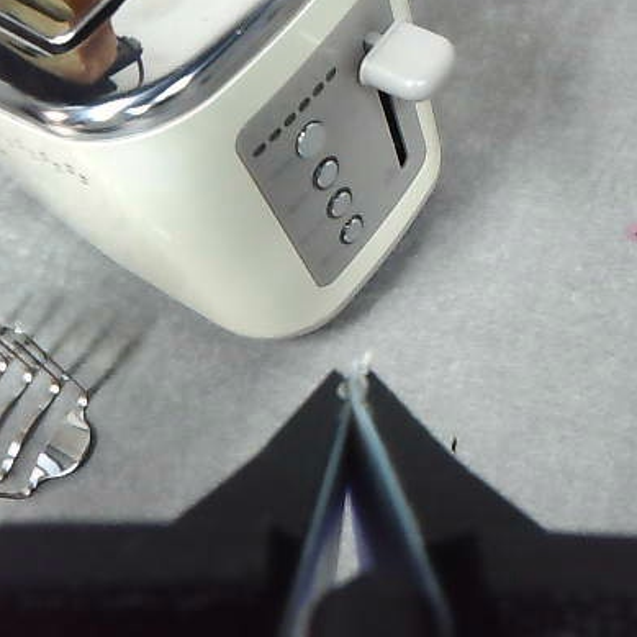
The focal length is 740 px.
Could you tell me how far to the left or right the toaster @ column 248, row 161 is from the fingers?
Left by 1.5 in.
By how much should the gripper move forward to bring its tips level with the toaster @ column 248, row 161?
Approx. 4.9 in.
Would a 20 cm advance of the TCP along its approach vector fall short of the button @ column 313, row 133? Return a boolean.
False
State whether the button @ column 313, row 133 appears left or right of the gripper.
Left.
